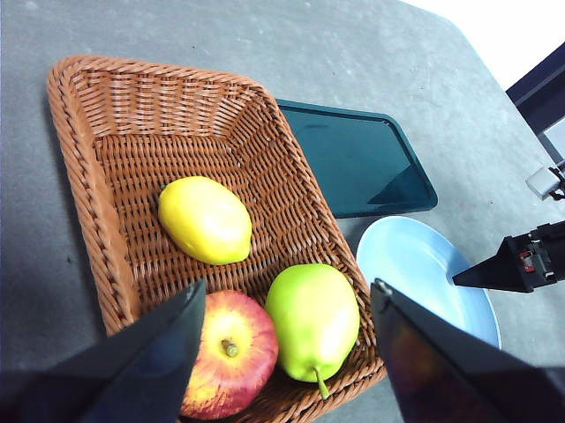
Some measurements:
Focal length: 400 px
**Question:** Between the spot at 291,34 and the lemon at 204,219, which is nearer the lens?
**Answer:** The lemon at 204,219

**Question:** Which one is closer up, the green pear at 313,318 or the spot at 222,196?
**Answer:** The green pear at 313,318

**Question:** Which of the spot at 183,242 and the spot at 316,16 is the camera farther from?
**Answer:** The spot at 316,16

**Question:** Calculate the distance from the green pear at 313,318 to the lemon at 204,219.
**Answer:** 10.2 centimetres

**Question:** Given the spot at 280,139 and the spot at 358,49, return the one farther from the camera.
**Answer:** The spot at 358,49

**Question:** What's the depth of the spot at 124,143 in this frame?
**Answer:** 34.0 centimetres

